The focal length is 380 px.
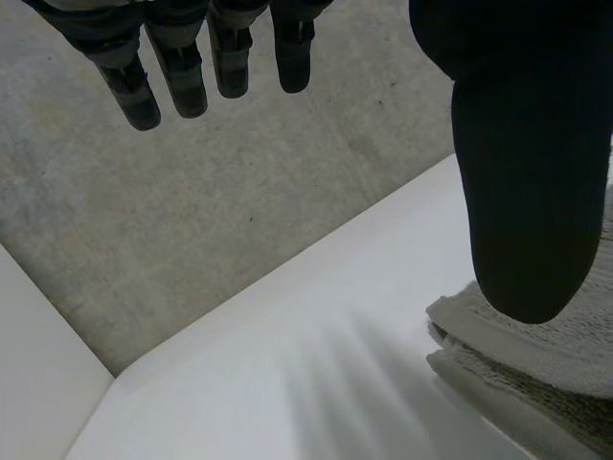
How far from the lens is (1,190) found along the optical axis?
1.876 feet

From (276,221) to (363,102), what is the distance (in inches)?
10.62

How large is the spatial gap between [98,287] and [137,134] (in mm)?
259

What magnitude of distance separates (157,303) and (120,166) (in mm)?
236

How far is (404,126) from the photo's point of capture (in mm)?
707

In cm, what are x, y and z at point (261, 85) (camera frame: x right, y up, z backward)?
(-7.9, 25.2, -64.0)

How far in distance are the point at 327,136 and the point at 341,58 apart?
0.139 m

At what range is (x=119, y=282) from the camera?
2.051 feet

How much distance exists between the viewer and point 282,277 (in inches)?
23.99

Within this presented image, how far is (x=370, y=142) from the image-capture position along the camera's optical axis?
69.5 cm

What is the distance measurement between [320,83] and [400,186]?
9.48 inches

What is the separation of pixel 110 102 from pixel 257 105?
23.2cm

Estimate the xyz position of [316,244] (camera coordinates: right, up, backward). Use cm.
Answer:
(1.6, -2.1, -67.4)

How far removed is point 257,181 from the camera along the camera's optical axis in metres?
0.657

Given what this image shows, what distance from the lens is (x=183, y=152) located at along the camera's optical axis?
0.624 m

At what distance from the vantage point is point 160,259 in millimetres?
635

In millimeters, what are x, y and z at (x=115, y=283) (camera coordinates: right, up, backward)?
(-320, -83, -624)

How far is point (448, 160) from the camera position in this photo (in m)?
0.698
